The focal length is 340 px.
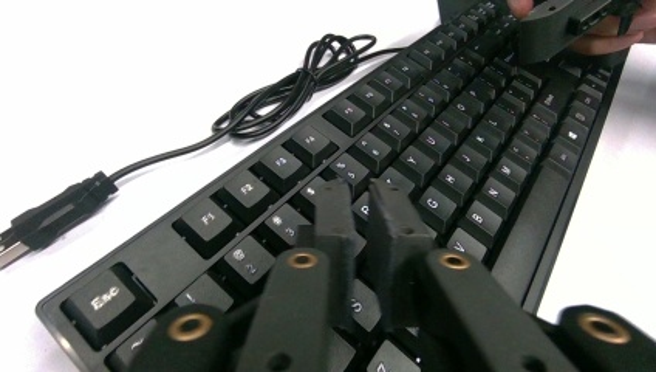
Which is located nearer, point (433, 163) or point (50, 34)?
point (433, 163)

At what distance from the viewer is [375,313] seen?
0.110 m

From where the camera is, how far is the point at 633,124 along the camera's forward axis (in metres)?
0.245

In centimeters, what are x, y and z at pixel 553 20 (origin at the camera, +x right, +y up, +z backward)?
(9.5, 6.9, -13.9)

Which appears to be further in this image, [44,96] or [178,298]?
[44,96]

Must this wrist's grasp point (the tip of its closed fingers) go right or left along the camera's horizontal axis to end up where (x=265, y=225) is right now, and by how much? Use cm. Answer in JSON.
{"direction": "left", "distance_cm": 3.3}

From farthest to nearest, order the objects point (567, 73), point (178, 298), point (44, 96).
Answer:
point (567, 73) > point (44, 96) > point (178, 298)

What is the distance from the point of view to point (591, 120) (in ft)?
0.684

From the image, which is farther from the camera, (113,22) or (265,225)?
(113,22)

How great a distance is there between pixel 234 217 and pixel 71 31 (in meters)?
0.176

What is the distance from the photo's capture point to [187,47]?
0.211 m

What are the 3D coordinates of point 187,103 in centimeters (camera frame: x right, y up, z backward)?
(-7.5, 4.5, -18.1)

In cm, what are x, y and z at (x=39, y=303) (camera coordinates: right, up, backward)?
(-8.5, -3.5, -9.9)

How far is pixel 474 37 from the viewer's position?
0.808 feet

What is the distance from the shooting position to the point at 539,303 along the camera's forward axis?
0.131 m

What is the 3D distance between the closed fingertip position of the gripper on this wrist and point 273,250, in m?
0.036

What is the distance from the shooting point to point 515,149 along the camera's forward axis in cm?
17.5

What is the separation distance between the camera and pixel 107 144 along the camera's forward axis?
0.156 meters

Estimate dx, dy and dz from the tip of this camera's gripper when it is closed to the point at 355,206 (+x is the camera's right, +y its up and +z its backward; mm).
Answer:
(0, -1, -12)

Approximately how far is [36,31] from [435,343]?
0.261 meters

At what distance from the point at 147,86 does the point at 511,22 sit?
0.271 metres

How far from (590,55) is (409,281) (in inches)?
10.22

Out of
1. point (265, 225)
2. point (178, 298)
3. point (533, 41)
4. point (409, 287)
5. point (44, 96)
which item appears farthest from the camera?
point (44, 96)

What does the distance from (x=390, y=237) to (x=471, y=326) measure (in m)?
0.027

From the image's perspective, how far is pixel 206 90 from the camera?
0.190 m

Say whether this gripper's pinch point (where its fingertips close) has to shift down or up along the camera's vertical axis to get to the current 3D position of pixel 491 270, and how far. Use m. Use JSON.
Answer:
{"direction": "down", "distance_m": 0.027}

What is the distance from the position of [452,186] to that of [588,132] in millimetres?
126
